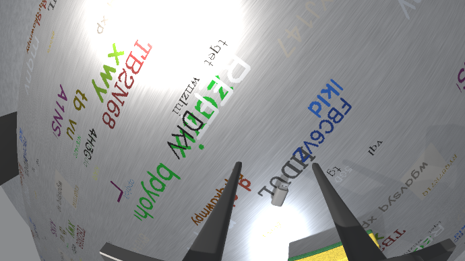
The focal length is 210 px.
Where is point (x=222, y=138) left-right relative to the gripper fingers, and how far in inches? left by 2 inches
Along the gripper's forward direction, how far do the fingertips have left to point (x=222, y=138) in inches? around 2 inches
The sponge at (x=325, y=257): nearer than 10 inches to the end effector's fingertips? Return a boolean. true
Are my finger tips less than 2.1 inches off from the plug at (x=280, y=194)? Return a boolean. false
